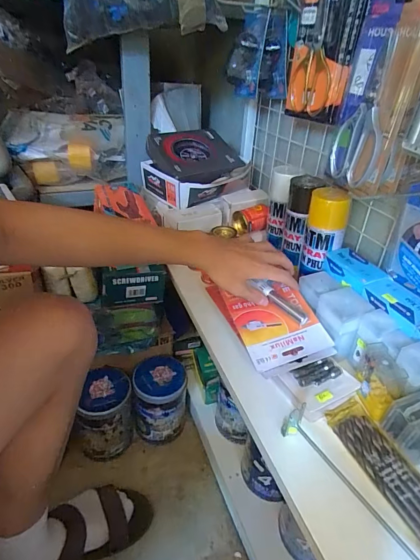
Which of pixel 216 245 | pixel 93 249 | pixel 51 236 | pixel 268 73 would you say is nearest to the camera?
pixel 51 236

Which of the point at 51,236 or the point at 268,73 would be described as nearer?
the point at 51,236

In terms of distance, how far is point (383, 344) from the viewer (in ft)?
1.567

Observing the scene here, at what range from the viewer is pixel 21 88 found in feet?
3.466

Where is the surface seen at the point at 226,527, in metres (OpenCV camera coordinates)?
(0.031, 0.459, 0.690)

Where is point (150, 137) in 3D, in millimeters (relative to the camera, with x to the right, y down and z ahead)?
(-147, -350, 834)

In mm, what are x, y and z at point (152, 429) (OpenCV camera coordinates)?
(-124, 322, 790)

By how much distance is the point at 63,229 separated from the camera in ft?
1.193

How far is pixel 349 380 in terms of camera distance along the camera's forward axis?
0.496 meters

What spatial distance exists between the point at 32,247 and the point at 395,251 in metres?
0.489

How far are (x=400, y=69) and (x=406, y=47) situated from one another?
0.082 ft

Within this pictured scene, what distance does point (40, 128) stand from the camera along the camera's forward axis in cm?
87.4

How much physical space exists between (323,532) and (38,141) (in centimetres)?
94.1

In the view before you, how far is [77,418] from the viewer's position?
0.703 m

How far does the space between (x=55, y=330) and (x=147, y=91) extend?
2.171ft

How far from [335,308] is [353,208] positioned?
0.206m

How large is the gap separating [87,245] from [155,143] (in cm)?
54.3

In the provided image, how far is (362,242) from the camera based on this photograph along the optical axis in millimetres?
628

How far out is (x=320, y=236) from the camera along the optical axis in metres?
0.593

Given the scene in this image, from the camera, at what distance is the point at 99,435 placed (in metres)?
0.740

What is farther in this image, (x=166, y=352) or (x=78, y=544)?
(x=166, y=352)

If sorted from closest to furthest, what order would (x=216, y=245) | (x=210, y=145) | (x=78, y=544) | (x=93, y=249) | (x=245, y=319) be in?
(x=93, y=249)
(x=216, y=245)
(x=245, y=319)
(x=78, y=544)
(x=210, y=145)

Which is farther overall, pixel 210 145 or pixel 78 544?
pixel 210 145
